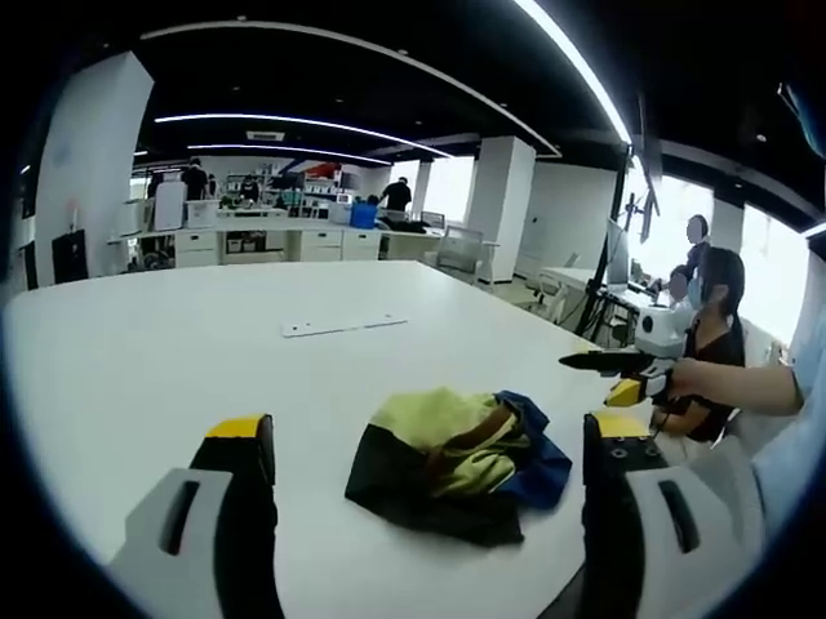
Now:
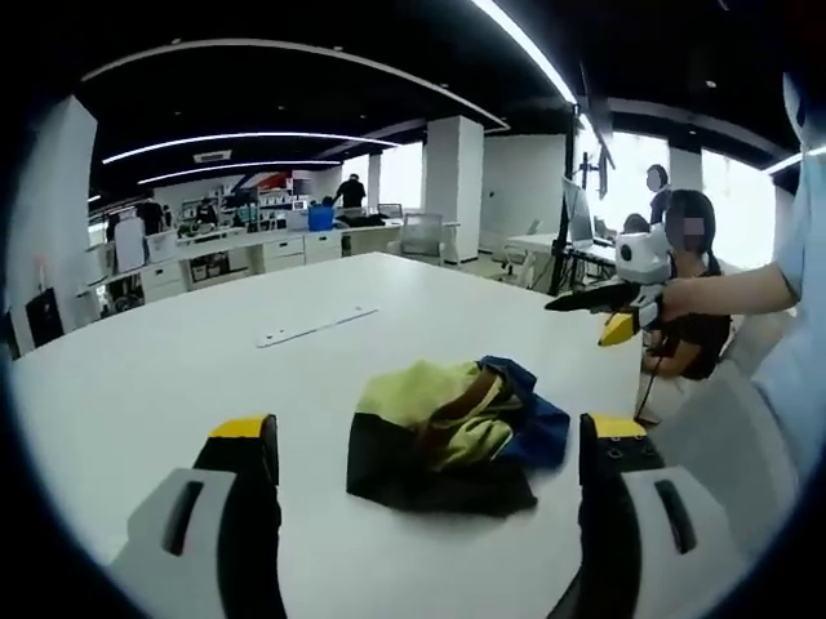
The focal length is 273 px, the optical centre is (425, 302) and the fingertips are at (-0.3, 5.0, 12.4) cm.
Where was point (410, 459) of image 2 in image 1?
[415, 479]
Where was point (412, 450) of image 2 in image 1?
[421, 473]
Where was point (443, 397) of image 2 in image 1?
[459, 427]
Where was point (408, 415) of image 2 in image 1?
[422, 439]
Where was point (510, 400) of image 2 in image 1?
[520, 438]
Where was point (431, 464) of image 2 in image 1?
[432, 489]
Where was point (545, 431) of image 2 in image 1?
[546, 473]
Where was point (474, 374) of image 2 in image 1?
[490, 406]
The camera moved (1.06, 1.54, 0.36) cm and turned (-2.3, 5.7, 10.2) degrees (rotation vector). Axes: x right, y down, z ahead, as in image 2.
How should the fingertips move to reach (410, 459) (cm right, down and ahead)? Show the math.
Match in image 1: (415, 479)
Lens distortion: too large to triangulate
Depth by eye ~ 21.3 cm
Right of the camera ~ -1.4 cm
Down from the camera ~ 13.9 cm
Offset = (right, down, depth) - fingertips = (-1.4, 13.9, 21.3) - (-0.3, 5.0, 12.4) = (-1.1, 8.9, 8.9) cm
Between the fingers? no
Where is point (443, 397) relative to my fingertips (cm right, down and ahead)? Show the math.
Match in image 1: (459, 427)
Lens distortion: too large to triangulate
Depth by eye ~ 25.2 cm
Right of the camera ~ 1.7 cm
Down from the camera ~ 9.2 cm
Offset = (right, down, depth) - fingertips = (1.7, 9.2, 25.2) - (-0.3, 5.0, 12.4) = (2.0, 4.2, 12.8) cm
Between the fingers? no
